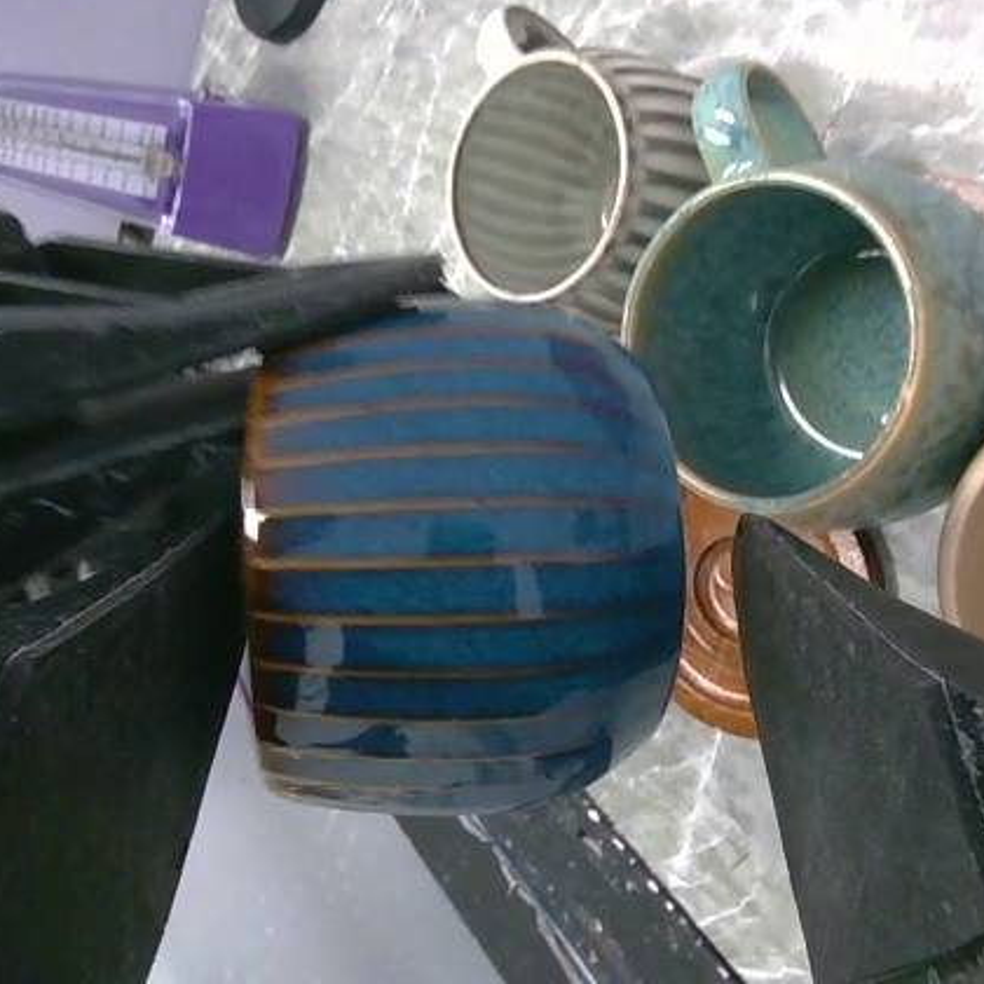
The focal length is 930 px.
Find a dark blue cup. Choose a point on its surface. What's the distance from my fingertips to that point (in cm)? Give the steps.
Where the fingertips would meet: at (492, 531), depth: about 14.9 cm
Dark blue cup: at (465, 544), depth: about 11.8 cm
Forward = object depth - fingertip depth = 11.8 - 14.9 = -3.1 cm
Right of the fingertips: about -0.2 cm
Down from the fingertips: about -0.2 cm
Total distance = sqrt(forward^2 + right^2 + down^2) = sqrt((-3.1)^2 + (-0.2)^2 + (-0.2)^2) = 3.1 cm
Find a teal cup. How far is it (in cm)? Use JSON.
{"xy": [828, 322], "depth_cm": 31.0}
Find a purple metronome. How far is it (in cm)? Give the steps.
Location: (205, 169)
Opposite edges: (86, 203), (117, 85)
Size in pixels = sqrt((117 - 86)^2 + (203 - 85)^2) = 122 px
Physical size: about 6.9 cm
Depth = focal length * physical size / size in pixels = 930 * 6.9 / 122 = 52.6 cm
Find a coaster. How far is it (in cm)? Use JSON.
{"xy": [713, 680], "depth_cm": 35.6}
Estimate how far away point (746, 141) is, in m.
0.264
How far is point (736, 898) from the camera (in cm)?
36.2
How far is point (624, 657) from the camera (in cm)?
12.5
